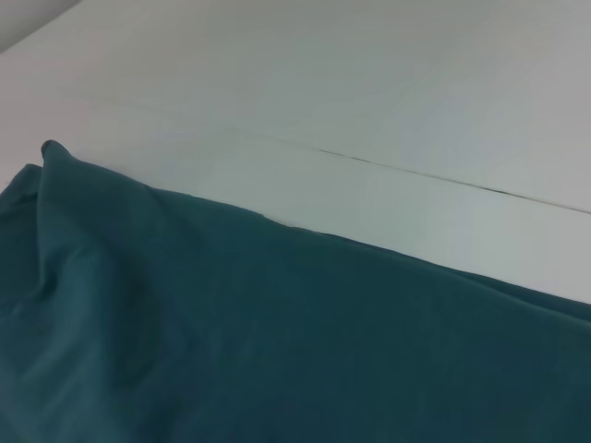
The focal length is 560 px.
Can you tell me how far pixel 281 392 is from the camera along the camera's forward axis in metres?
0.314

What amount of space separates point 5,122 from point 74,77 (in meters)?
0.089

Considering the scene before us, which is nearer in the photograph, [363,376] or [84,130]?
[363,376]

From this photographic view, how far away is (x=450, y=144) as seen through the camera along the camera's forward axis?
1.408ft

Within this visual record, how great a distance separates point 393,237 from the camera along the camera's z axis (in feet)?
1.238

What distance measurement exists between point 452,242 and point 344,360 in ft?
0.354

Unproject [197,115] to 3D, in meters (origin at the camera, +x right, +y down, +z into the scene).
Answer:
(-0.099, -0.102, 0.531)

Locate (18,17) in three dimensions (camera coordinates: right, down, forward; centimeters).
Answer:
(-35.1, -25.5, 70.0)

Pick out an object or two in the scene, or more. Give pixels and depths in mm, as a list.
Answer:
- blue shirt (278, 342): 338 mm

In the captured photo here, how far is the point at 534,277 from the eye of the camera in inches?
13.07

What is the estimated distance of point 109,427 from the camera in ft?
1.055

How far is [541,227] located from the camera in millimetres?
356

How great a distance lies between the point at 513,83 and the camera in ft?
1.514

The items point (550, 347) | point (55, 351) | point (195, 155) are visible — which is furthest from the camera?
point (195, 155)

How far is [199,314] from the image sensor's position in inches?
14.49

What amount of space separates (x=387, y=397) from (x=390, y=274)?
0.269 ft

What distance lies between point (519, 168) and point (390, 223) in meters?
0.100

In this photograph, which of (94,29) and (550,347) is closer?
(550,347)
